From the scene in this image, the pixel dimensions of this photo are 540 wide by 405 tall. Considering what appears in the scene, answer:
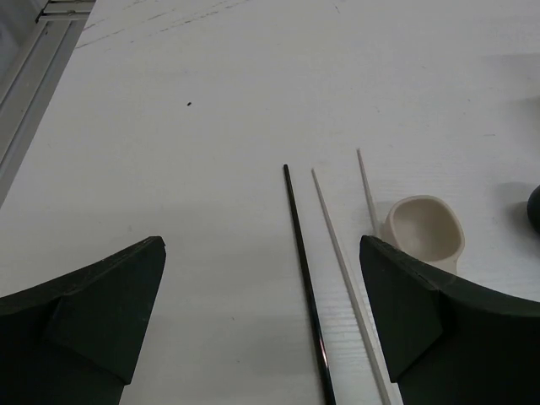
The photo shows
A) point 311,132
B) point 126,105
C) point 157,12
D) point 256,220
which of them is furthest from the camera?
point 157,12

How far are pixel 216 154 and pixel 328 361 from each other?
17.4 cm

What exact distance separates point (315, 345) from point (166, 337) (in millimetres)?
89

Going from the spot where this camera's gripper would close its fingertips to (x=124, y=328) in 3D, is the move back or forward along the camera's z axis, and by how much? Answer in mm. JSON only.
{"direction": "back", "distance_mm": 37}

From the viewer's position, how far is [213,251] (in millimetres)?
226

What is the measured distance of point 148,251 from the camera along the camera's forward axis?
0.439 ft

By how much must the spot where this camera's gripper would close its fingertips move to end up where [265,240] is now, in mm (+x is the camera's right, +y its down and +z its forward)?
(1, 7, 81)

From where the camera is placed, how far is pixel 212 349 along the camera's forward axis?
0.19 meters

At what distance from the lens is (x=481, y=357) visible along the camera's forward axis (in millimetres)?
64

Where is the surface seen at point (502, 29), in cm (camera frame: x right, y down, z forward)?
(25.7, -19.8, 36.5)

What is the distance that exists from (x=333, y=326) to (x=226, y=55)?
0.936 feet

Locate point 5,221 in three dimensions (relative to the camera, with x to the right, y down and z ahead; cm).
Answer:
(-19.6, 1.0, 24.0)

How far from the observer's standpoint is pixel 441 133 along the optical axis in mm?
283

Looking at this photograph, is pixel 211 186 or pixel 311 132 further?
pixel 311 132

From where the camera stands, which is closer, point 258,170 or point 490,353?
point 490,353

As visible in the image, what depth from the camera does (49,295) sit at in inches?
3.22

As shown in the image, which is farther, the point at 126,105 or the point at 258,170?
the point at 126,105

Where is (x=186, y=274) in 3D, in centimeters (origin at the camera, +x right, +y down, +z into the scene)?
(-5.6, 4.4, 21.8)

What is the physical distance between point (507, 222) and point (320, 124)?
16.2 centimetres

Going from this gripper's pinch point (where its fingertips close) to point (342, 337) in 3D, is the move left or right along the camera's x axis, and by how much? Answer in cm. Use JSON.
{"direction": "right", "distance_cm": 4.8}

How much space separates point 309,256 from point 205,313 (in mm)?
76

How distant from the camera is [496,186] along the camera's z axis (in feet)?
0.83

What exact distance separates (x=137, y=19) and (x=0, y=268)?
1.009 feet

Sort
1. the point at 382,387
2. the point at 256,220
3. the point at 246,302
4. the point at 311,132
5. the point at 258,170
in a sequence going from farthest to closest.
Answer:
1. the point at 311,132
2. the point at 258,170
3. the point at 256,220
4. the point at 246,302
5. the point at 382,387

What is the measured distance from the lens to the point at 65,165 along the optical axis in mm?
267

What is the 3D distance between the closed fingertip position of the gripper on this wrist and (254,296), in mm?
73

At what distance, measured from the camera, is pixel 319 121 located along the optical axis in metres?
0.29
